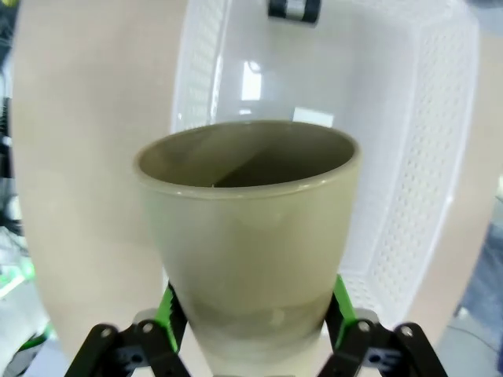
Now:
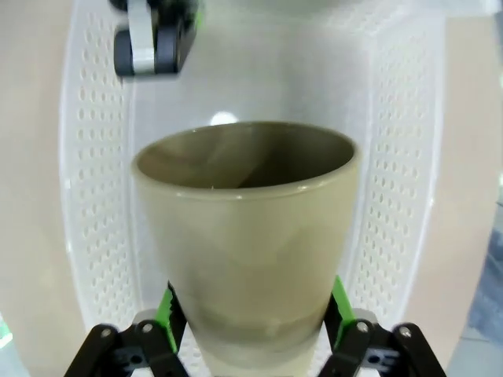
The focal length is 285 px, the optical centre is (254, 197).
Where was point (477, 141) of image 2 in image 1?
[487, 132]
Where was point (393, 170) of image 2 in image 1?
[428, 143]
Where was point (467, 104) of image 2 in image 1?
[482, 102]
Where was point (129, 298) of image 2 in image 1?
hidden
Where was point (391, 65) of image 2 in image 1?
[431, 64]
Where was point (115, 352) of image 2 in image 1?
on the gripper
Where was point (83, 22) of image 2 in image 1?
out of view
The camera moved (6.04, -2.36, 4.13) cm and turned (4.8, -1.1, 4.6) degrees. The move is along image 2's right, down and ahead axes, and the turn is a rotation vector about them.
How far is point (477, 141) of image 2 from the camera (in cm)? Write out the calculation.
Match in image 1: (487, 132)
Lens distortion: too large to triangulate
Depth by eye ≈ 19.9 cm
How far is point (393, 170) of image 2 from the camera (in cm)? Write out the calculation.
Match in image 1: (428, 143)
Lens distortion: too large to triangulate
Depth by eye ≈ 17.6 cm
